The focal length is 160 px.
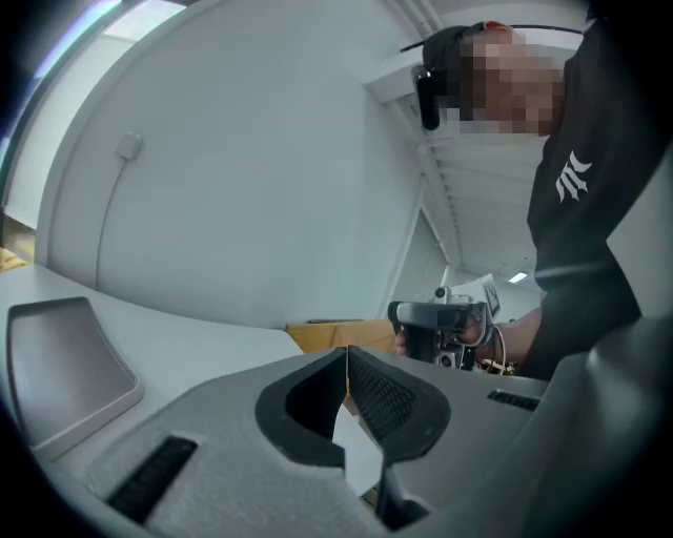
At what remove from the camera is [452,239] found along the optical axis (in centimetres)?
272.8

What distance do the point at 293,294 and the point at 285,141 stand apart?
0.78 metres

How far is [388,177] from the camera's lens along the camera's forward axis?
1.15 meters

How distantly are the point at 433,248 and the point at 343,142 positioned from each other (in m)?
2.77

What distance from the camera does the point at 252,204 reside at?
1.964ft

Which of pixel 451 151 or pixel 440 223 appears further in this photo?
pixel 440 223

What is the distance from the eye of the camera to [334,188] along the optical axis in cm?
85.2

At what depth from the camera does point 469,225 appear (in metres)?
2.29

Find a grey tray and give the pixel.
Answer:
[61, 363]

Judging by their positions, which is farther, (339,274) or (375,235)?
(375,235)

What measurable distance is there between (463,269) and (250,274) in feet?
18.17

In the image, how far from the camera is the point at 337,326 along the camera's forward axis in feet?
3.51

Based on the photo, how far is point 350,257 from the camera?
1.10 metres

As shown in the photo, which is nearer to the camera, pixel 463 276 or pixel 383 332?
pixel 383 332

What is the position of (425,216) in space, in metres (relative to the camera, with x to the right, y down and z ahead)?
(1.311, -0.796, 2.168)

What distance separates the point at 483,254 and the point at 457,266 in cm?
129.8

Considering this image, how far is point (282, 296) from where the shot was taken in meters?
0.81

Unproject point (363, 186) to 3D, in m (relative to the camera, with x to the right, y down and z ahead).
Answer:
(0.166, -0.562, 0.995)
